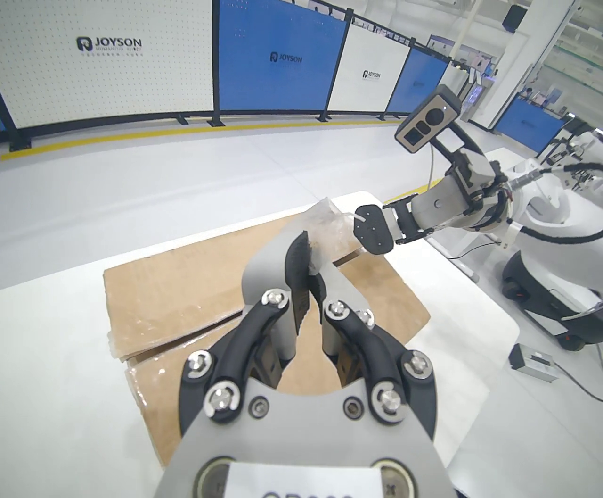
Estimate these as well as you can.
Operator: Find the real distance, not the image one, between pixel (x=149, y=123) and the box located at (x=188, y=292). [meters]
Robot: about 2.450 meters
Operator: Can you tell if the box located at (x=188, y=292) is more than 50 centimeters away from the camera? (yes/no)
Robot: no
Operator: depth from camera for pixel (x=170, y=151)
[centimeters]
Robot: about 175.5 centimeters
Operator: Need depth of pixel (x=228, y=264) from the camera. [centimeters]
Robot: about 26.6 centimeters
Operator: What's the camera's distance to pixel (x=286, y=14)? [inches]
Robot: about 71.5 inches
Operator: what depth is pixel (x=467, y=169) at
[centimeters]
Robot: about 17.5 centimeters
